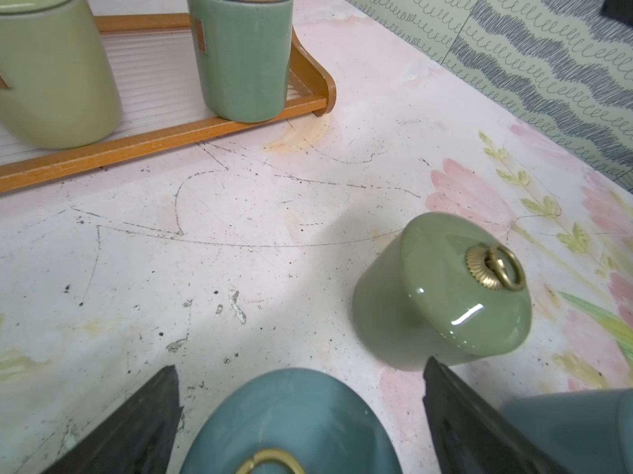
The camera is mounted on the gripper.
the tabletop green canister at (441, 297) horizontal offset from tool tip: right: 0.06 m
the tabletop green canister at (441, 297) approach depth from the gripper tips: 0.04 m
